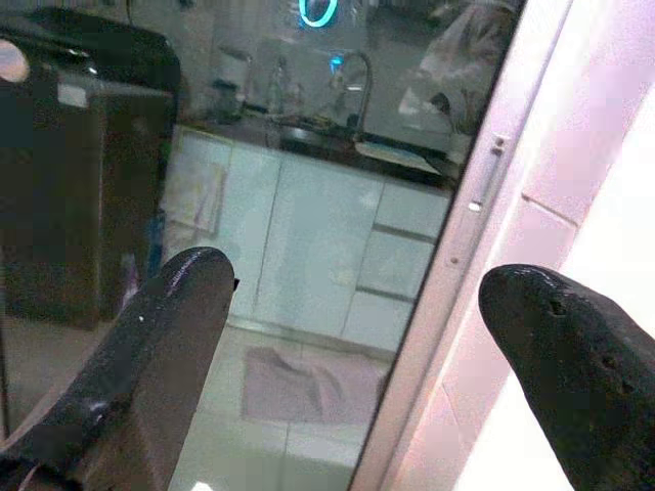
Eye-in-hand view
Prompt: What's the spatial distance between point x=623, y=329 and point x=164, y=295?
a. 13 centimetres
b. 8 centimetres
Response: b

Prompt: Where along the depth axis is point x=164, y=295, counting from the camera?
a. 3 centimetres
b. 7 centimetres
Response: b

Prompt: How much distance lies between point x=623, y=70 and point x=634, y=112, point to point?
a. 5 centimetres
b. 2 centimetres
Response: a

Prompt: Estimate the real-world distance between point x=435, y=362 and point x=560, y=59.
a. 73 centimetres
b. 37 centimetres
c. 18 centimetres
Response: b

